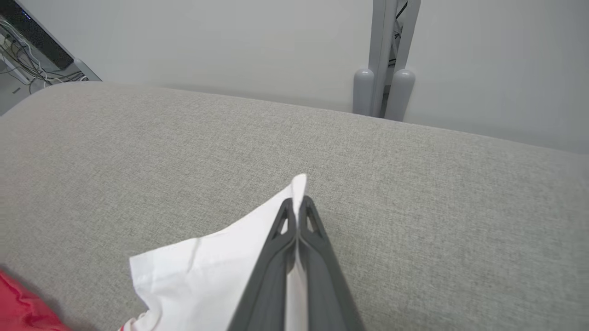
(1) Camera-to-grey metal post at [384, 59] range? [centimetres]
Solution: 41.2
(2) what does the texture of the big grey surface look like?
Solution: it has a fine, speckled look, a bit like woven fabric.
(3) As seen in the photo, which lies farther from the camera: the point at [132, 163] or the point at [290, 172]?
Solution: point at [132, 163]
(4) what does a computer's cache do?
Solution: it keeps often-used data close by so the computer can get to it faster.
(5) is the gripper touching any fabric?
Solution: yes, it is
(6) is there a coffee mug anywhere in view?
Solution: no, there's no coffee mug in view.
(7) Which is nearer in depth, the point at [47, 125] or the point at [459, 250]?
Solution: point at [459, 250]
